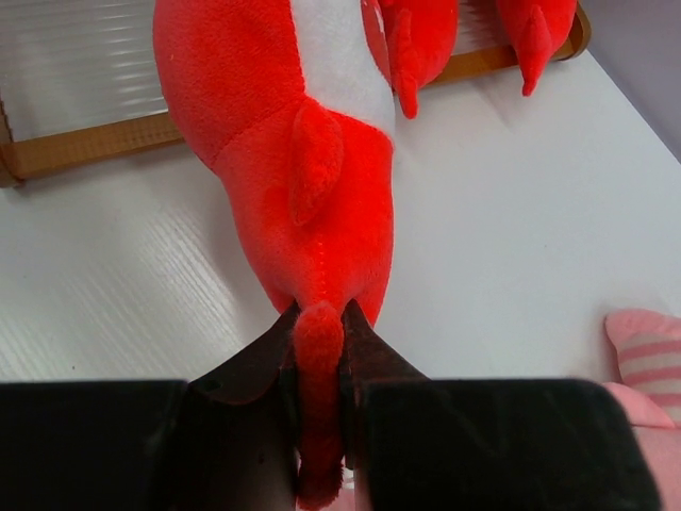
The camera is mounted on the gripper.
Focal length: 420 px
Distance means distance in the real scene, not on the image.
how far away is the spot at <490, 229> from the spot at <318, 217>
Round it. Answer: 26 centimetres
how far away is the spot at <131, 93> from the spot at <479, 223>
Round it. Answer: 28 centimetres
how far away is the spot at <543, 179> from the spot at <342, 98>
Round it. Answer: 30 centimetres
Find the depth of the spot at <479, 223>. Round it. Answer: 34 centimetres
